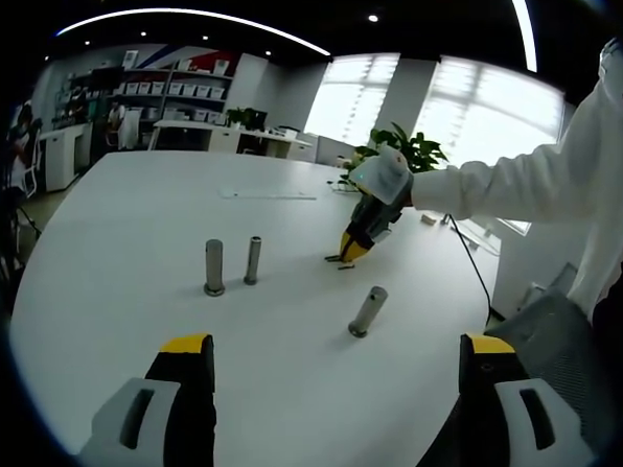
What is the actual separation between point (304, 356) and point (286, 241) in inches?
8.96

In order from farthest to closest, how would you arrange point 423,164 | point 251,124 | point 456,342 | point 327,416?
point 251,124, point 423,164, point 456,342, point 327,416

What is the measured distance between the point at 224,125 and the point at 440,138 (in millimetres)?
3115

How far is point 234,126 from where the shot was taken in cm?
294.4

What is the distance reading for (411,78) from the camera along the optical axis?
7.488 ft

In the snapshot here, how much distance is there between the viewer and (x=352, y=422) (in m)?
0.139

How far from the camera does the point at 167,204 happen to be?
1.285ft

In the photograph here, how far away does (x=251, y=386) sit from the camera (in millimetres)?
154

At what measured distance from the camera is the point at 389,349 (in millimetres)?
228

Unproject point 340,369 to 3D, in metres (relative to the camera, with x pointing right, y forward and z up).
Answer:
(0.026, 0.192, -0.137)

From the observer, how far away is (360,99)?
3.130 metres

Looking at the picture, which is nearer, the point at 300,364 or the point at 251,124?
the point at 300,364

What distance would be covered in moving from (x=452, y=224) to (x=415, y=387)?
113.7cm

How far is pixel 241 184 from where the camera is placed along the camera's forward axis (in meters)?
0.619

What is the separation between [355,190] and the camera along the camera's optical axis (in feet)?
3.104

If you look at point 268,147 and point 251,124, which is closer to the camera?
point 251,124

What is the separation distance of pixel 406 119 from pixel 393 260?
275.1 centimetres

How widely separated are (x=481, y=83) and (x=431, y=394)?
307.0 centimetres

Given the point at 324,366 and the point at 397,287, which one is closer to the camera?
the point at 324,366

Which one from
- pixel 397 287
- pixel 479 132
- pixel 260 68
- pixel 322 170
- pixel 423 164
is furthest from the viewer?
pixel 260 68

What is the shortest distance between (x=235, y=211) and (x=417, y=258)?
0.434 m

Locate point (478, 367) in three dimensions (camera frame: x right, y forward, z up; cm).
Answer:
(6.8, 6.0, -5.6)

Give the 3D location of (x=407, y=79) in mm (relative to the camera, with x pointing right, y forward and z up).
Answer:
(1259, 2334, 2174)
